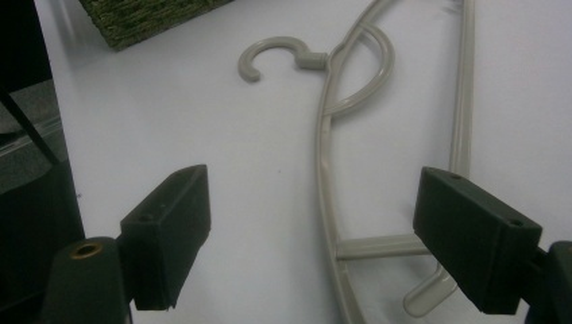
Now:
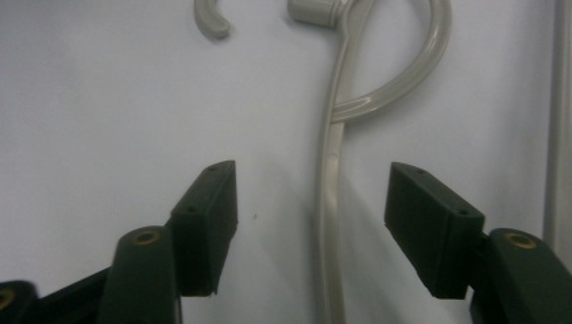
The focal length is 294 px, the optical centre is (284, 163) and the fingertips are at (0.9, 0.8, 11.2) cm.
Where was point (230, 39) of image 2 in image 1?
[259, 81]
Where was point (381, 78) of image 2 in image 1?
[354, 91]
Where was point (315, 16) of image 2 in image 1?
[311, 63]
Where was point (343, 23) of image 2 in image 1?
[328, 65]
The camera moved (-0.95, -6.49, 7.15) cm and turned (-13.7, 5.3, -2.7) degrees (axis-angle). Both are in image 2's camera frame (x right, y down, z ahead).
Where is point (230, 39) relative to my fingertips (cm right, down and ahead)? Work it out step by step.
Same point in image 1: (259, 81)
Lens distortion: small
Without the rotation = (259, 81) rotated by (13.7, -5.3, 2.7) degrees = (233, -6)
Shift in y = -6 − 39 = -45 px
Pixels from centre = -6 − 163 = -169 px
Depth = (focal length × move down − pixels from centre × move ahead) ÷ shift = (294 × (-6.49) − (-169) × 7.15) ÷ (-45) = (-1908.06 − (-1208.35)) ÷ (-45) = -699.71 ÷ (-45) = 15.5 cm
Right of the camera = (x − centre x) × depth ÷ focal length = (230 − 284) × 15.5 ÷ 294 = -2.8 cm
Down from the camera = (y − centre y) × depth ÷ focal length = (39 − 163) × 15.5 ÷ 294 = -6.5 cm
Offset = (right, down, depth) − fingertips = (-2.8, -6.5, 15.5) − (0.9, 0.8, 11.2) = (-3.7, -7.3, 4.3) cm
Between the fingers? no
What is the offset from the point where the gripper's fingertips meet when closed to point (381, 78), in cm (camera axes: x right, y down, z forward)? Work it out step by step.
Same point in image 1: (354, 91)
Lens distortion: small
Without the rotation = (354, 91) rotated by (13.7, -5.3, 2.7) degrees = (336, 16)
Shift in y = 16 − 78 = -62 px
Pixels from centre = 16 − 163 = -147 px
Depth = (focal length × move down − pixels from centre × move ahead) ÷ shift = (294 × (-6.49) − (-147) × 7.15) ÷ (-62) = (-1908.06 − (-1051.05)) ÷ (-62) = -857.01 ÷ (-62) = 13.8 cm
Right of the camera = (x − centre x) × depth ÷ focal length = (381 − 284) × 13.8 ÷ 294 = 4.6 cm
Down from the camera = (y − centre y) × depth ÷ focal length = (78 − 163) × 13.8 ÷ 294 = -4.0 cm
Offset = (right, down, depth) − fingertips = (4.6, -4.0, 13.8) − (0.9, 0.8, 11.2) = (3.7, -4.8, 2.6) cm
Between the fingers? no
